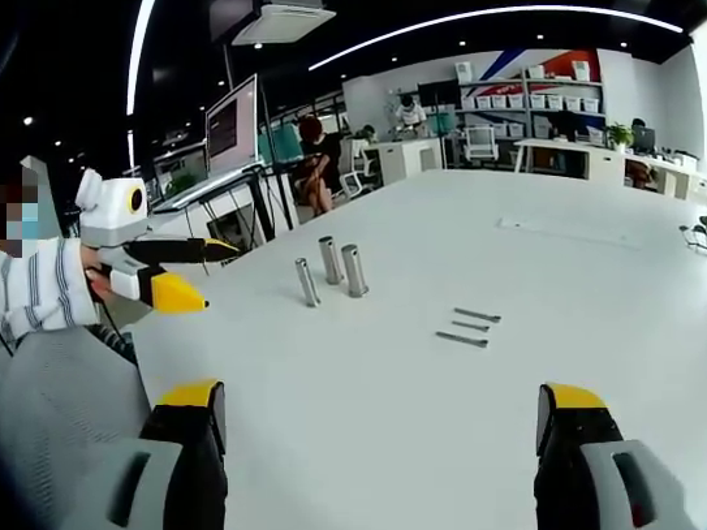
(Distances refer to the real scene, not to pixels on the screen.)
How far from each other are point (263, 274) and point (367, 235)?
0.209 m

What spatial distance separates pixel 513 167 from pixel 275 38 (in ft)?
13.523

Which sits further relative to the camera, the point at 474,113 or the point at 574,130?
the point at 474,113

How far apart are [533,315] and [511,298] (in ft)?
0.124

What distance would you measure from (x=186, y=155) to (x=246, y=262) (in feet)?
16.996

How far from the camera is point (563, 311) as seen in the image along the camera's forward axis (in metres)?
0.231

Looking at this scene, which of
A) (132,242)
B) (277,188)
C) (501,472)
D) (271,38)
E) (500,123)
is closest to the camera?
(501,472)

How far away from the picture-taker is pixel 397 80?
16.016 feet

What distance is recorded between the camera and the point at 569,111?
307.3 cm

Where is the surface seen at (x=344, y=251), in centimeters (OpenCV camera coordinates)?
(-1.1, -1.5, 32.1)

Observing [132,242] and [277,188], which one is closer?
[132,242]

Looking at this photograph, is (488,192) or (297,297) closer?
(297,297)

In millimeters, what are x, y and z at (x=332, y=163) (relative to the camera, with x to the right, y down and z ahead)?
(-198, -933, 2416)

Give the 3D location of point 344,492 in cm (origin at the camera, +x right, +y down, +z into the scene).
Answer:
(-0.8, 14.8, 13.4)

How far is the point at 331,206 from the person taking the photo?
2311 millimetres

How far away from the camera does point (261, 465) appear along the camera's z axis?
159mm

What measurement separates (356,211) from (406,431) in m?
0.587

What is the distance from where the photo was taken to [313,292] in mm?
346

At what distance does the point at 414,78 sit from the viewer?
15.507 feet

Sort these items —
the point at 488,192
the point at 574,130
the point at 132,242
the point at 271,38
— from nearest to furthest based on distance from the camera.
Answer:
the point at 132,242
the point at 488,192
the point at 271,38
the point at 574,130

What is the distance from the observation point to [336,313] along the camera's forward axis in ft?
1.058

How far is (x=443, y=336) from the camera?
0.252 m

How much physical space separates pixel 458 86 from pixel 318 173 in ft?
8.834
